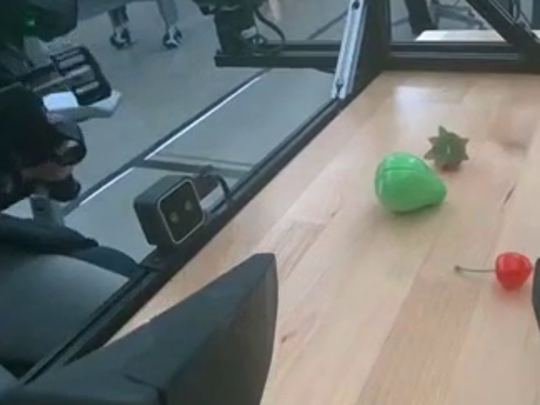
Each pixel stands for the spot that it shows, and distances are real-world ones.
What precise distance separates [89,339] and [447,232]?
0.910 feet

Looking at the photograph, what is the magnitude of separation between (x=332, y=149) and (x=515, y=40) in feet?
0.963

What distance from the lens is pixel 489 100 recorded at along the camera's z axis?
24.19 inches

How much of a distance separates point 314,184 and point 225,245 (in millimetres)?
114

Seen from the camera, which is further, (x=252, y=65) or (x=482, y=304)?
(x=252, y=65)

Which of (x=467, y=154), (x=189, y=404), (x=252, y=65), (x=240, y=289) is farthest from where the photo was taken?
(x=252, y=65)

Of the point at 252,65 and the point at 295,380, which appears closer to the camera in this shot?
the point at 295,380

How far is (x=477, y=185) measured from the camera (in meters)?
0.466

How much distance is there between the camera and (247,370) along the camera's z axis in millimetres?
86

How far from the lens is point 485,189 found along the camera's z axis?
458 mm

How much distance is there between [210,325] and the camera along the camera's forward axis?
7.5cm

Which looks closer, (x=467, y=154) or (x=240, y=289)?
(x=240, y=289)

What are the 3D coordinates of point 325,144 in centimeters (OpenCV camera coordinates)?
(6.4, -6.5, 60.4)

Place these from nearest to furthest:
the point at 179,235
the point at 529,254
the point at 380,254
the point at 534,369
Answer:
the point at 534,369 < the point at 529,254 < the point at 380,254 < the point at 179,235

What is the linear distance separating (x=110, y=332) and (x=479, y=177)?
334 mm

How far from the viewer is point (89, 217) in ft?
7.804

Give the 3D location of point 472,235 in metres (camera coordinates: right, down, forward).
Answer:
(0.160, 0.026, 0.408)

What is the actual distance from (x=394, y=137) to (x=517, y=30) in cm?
23.8

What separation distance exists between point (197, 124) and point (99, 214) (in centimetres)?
89.5

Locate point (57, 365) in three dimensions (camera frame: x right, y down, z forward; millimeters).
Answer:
(-140, 110, 387)

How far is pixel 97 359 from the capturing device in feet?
0.221

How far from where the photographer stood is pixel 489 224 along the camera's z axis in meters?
0.416

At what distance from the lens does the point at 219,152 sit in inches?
105.26
